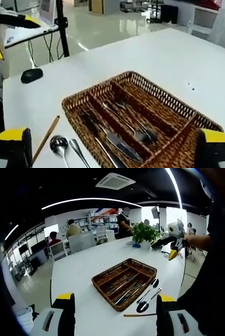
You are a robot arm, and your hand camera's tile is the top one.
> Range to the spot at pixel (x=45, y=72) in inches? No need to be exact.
approximately 23 inches
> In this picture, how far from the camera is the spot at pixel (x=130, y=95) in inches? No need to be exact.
approximately 16 inches
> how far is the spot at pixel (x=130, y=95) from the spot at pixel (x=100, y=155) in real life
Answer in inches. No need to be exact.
approximately 8 inches
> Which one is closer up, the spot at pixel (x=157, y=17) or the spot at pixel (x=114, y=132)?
the spot at pixel (x=114, y=132)
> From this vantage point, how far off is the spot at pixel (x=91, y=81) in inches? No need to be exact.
approximately 21 inches
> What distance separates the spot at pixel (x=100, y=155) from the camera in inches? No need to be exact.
approximately 10 inches
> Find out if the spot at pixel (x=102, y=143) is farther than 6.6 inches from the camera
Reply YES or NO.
YES
